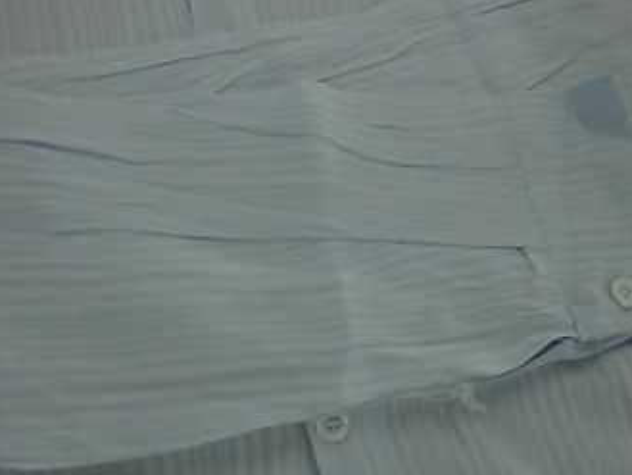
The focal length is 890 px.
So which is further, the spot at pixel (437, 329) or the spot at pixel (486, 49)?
the spot at pixel (486, 49)
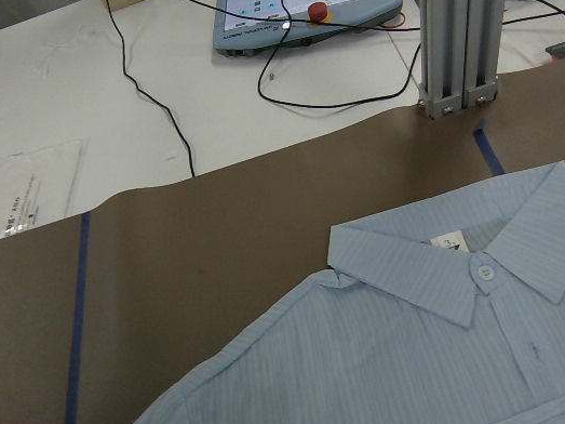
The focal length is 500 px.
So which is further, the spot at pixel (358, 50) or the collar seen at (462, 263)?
the spot at pixel (358, 50)
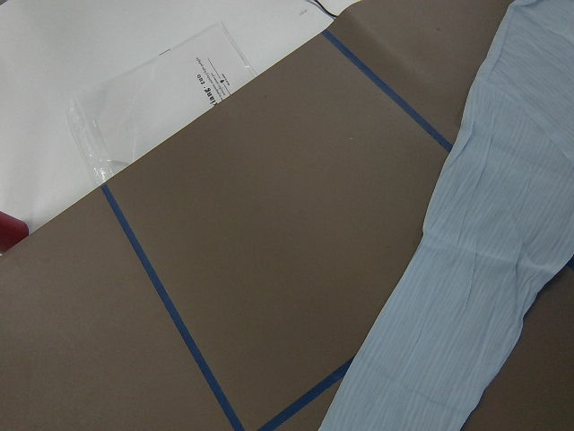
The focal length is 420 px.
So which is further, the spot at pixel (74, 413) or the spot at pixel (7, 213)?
the spot at pixel (7, 213)
